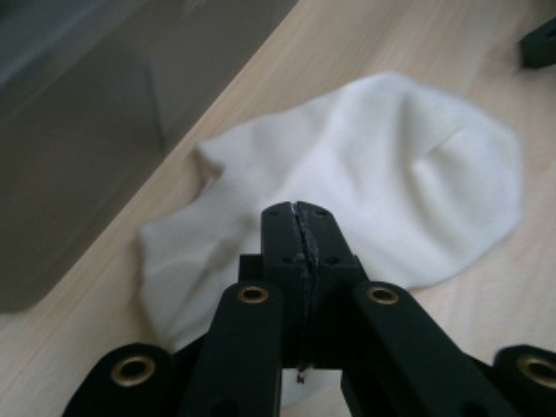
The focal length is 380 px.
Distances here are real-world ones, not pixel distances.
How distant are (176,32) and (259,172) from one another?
0.06 m

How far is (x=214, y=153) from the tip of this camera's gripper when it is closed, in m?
0.05

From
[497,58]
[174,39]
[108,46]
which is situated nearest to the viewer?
[108,46]

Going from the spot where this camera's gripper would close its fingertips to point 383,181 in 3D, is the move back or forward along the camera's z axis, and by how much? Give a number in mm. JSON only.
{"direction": "forward", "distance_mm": 33}

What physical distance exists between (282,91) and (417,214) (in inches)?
2.93

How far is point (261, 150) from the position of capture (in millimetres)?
146

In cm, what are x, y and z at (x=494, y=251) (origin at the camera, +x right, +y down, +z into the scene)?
(7.8, 1.5, 13.9)

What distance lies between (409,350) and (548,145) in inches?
5.96

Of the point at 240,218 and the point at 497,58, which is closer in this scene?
the point at 240,218

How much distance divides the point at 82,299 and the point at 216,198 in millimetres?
54

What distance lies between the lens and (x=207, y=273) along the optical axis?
12.4cm

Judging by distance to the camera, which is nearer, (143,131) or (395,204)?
(143,131)

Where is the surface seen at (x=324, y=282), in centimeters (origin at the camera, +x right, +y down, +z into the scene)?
(0.9, 1.5, 7.7)

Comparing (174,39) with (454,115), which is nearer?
(174,39)

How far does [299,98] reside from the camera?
0.523 ft

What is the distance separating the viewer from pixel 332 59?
0.17 metres

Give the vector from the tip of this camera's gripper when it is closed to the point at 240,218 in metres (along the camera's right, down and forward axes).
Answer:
(-0.018, -0.004, 0.019)

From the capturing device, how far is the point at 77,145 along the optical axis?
86mm

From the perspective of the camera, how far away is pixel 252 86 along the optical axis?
159mm

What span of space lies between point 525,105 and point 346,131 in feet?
0.28

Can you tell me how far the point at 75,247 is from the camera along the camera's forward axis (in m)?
0.11

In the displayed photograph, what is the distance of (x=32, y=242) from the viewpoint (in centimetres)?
9.1

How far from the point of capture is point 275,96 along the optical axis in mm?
158

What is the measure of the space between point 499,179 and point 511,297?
0.156 feet

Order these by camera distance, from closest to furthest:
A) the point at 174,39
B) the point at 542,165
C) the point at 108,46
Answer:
1. the point at 108,46
2. the point at 174,39
3. the point at 542,165

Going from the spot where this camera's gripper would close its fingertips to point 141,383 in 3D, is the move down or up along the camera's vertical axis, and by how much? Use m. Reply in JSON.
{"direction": "down", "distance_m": 0.017}

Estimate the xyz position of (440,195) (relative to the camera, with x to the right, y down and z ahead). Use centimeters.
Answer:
(6.2, -0.5, 14.7)
